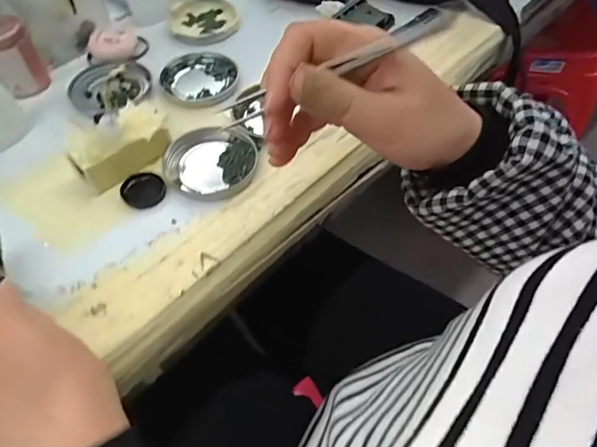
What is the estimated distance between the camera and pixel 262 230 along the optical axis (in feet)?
1.229

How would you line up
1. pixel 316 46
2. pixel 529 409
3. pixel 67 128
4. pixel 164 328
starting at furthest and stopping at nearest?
pixel 67 128 > pixel 164 328 > pixel 316 46 > pixel 529 409

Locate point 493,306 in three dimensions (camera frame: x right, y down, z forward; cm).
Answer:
(9.3, 3.9, 22.5)

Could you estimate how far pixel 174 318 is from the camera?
0.340 m

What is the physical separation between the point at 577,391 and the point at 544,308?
0.039 metres

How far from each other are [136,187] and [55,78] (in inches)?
7.65

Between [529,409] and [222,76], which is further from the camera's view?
[222,76]

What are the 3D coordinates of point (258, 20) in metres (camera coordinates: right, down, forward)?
(-0.048, -0.247, 0.577)

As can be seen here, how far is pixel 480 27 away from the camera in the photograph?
532 mm

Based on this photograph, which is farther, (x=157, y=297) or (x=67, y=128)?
(x=67, y=128)

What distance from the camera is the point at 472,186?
0.272 meters

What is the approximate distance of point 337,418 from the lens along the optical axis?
34.3cm

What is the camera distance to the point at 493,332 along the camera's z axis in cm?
21.1

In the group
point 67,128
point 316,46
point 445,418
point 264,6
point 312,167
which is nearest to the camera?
point 445,418

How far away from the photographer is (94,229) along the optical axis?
367mm

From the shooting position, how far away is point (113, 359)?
0.313 metres

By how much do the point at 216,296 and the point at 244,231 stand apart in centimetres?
5.4

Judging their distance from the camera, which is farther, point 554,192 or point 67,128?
point 67,128

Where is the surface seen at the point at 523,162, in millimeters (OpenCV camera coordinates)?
(121, -33, 254)

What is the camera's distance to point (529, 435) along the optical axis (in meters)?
0.166

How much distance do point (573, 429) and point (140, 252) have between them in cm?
29.6

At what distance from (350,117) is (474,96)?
0.107m

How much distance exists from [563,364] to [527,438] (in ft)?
0.107
